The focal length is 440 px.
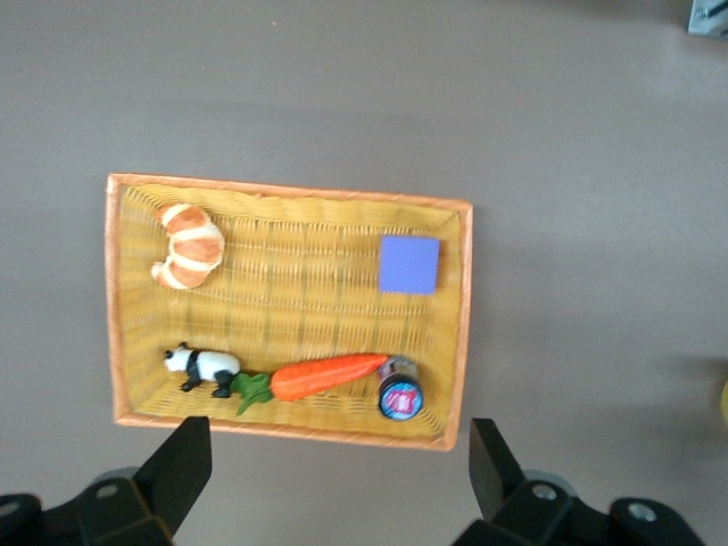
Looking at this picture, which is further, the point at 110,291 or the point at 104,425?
the point at 104,425

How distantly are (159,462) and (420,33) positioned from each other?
20.97 inches

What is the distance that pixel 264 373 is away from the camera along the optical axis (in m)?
0.562

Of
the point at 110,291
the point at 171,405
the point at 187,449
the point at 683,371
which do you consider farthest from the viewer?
the point at 683,371

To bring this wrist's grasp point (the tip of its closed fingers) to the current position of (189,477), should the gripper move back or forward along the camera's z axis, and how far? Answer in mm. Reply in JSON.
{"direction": "back", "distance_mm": 30}

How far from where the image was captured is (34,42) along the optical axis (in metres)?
0.515

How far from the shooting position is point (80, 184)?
535mm

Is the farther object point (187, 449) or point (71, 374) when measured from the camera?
point (71, 374)

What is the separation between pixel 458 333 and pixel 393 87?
299 millimetres

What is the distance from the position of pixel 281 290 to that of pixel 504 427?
33.8 centimetres

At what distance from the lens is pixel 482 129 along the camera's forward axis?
1.731 ft

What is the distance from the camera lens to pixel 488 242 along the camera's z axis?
0.544m

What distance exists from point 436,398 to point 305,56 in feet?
1.436

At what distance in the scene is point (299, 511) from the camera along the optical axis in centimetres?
58.8

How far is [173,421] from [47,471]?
0.230 m

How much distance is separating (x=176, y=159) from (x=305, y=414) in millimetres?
346

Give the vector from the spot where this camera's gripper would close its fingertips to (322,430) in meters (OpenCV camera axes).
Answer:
(-0.042, 0.114, 0.345)

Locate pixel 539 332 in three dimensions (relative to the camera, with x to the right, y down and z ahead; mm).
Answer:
(218, 70, 558)

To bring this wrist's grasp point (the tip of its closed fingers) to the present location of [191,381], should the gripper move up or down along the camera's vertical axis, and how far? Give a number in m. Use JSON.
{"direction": "down", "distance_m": 0.064}

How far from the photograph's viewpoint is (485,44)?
20.32 inches

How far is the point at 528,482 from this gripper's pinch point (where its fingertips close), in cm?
7.5

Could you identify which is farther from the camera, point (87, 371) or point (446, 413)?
point (87, 371)

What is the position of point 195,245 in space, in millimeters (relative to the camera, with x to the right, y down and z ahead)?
(-193, -37, 492)

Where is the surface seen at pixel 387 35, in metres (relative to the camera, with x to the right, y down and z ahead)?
(0.023, -0.285, 0.515)

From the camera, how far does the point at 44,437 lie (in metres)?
0.575

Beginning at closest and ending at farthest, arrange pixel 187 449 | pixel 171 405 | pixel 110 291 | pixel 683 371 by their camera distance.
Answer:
pixel 187 449
pixel 110 291
pixel 171 405
pixel 683 371

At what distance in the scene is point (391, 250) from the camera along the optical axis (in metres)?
0.480
